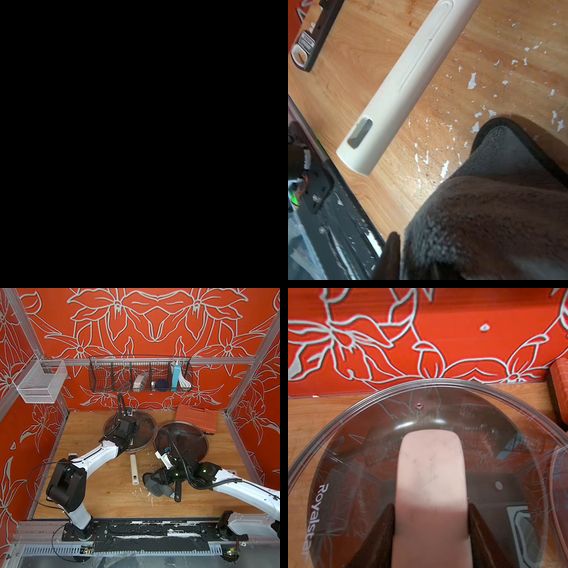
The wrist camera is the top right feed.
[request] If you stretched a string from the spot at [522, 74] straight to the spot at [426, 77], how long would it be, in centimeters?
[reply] 12.3
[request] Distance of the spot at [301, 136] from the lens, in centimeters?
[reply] 41.5
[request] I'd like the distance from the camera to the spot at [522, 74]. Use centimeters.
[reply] 22.7
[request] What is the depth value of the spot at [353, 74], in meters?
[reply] 0.369
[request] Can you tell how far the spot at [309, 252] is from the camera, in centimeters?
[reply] 36.8
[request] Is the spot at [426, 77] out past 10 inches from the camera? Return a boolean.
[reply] False
